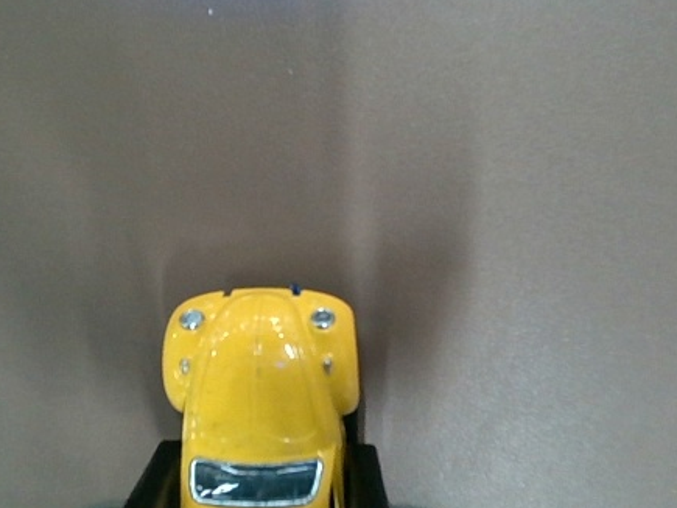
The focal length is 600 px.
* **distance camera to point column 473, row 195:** 14 centimetres
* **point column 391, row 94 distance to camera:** 14 centimetres
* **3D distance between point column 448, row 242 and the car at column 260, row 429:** 6 centimetres
